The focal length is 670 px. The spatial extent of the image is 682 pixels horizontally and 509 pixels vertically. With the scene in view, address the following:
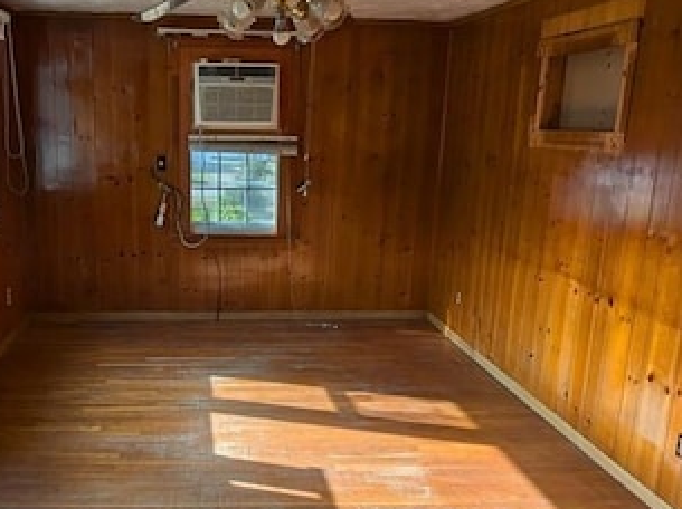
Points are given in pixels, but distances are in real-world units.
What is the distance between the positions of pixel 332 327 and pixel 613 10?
2.85 metres

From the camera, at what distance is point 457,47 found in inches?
202

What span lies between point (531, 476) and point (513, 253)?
1.55 m

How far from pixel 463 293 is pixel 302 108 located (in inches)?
70.7

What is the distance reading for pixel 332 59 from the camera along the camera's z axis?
504 centimetres

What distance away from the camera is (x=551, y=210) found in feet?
12.8

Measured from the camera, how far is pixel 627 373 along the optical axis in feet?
10.5

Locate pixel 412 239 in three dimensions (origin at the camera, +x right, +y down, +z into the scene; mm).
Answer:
(532, -104, 5500)

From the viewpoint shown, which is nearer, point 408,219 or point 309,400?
point 309,400

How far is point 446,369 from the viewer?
14.8ft

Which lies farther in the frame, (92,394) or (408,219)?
(408,219)

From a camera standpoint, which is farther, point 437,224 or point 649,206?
point 437,224

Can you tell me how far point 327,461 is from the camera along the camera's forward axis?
3113 mm

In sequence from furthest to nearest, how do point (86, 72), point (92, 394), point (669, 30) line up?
point (86, 72), point (92, 394), point (669, 30)

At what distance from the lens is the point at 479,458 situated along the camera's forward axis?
3280 mm

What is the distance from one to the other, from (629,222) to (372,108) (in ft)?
7.91

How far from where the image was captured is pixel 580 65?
3.84 meters

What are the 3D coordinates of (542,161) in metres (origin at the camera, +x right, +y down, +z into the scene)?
(1.09, -0.51, 3.99)

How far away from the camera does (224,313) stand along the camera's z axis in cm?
525

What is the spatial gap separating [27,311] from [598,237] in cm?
388

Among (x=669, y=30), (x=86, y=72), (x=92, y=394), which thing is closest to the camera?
(x=669, y=30)

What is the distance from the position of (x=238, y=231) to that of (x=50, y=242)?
145 centimetres

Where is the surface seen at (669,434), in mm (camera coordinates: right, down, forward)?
(1311, 745, 2935)
